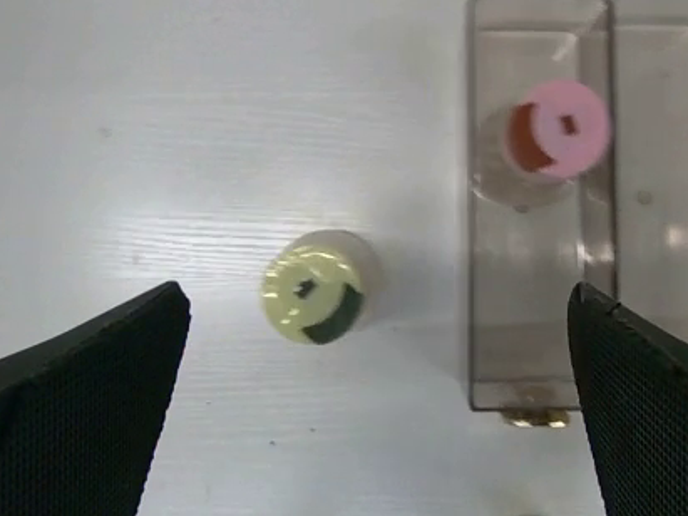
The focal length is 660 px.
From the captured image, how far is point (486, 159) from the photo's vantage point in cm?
40.3

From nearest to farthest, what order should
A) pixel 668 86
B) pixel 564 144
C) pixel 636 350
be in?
1. pixel 636 350
2. pixel 564 144
3. pixel 668 86

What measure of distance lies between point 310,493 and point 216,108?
0.24 m

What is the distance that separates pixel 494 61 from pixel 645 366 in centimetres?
33.9

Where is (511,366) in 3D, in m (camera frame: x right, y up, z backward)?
(0.104, -0.067, -0.405)

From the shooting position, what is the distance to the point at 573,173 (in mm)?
293

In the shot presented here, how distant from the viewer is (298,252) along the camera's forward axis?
30.4 centimetres

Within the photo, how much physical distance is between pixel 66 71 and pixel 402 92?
0.21 metres

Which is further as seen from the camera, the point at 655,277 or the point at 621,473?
the point at 655,277

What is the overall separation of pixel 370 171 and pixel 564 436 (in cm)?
20.4

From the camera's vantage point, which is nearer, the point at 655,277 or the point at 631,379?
the point at 631,379

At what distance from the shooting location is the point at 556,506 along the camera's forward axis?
405mm

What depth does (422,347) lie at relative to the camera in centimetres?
40.8

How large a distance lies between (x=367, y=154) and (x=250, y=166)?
0.238 feet

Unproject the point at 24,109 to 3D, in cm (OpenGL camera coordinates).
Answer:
(-19.6, 9.2, -41.5)

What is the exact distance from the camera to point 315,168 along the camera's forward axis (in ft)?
1.34

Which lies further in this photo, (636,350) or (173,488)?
(173,488)

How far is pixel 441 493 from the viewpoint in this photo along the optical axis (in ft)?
1.34

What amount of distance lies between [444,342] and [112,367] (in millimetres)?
310

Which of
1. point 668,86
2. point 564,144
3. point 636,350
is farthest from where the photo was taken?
point 668,86

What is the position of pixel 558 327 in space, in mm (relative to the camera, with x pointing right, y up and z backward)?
(134, -43, -403)

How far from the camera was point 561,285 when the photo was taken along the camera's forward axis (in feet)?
1.32

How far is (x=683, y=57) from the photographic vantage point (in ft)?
1.29
